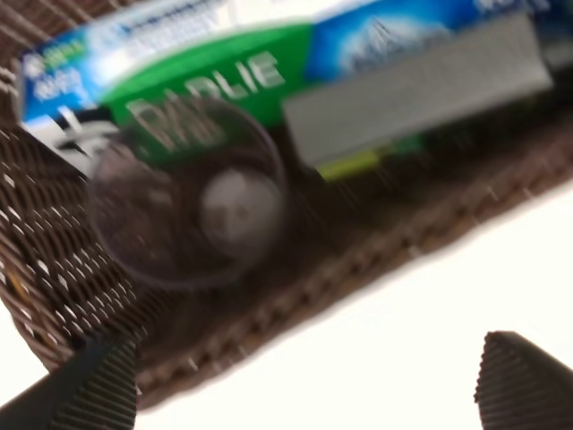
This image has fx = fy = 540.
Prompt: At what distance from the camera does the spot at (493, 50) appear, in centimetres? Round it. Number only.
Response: 21

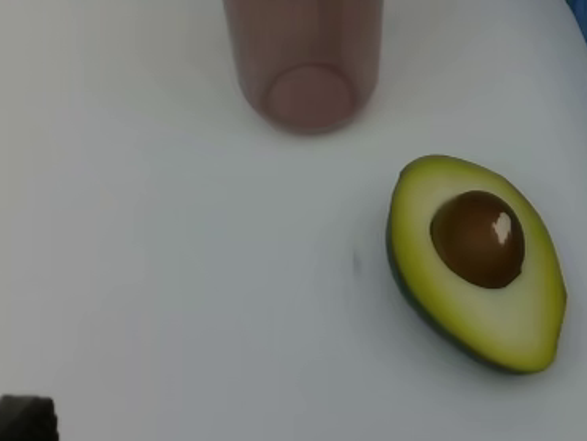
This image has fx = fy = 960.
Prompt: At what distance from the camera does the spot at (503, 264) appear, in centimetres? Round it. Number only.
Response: 35

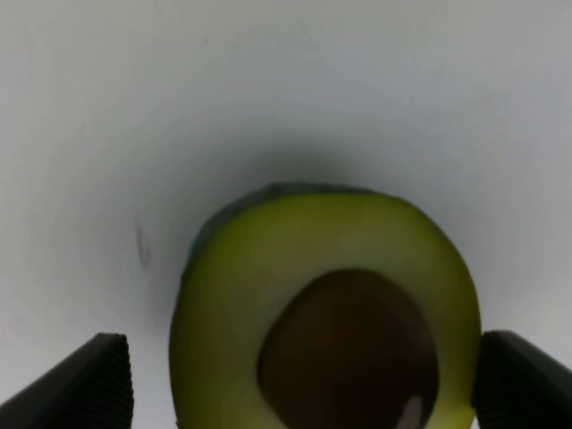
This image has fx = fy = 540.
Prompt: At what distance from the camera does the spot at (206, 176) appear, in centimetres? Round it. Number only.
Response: 14

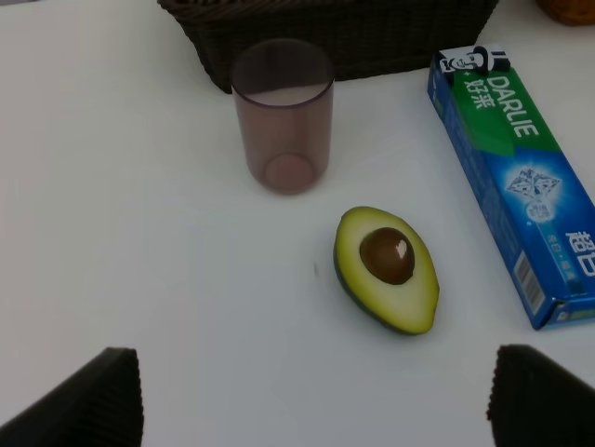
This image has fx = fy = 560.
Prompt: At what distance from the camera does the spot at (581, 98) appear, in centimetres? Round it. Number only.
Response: 49

